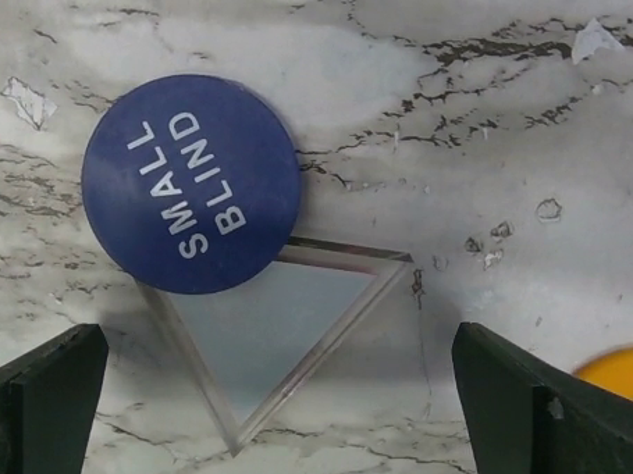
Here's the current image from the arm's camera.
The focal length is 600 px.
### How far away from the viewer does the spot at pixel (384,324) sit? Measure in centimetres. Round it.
15

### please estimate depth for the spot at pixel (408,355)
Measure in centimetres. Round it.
16

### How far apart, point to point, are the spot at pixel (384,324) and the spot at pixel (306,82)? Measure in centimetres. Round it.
6

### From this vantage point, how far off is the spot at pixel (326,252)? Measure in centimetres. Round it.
15

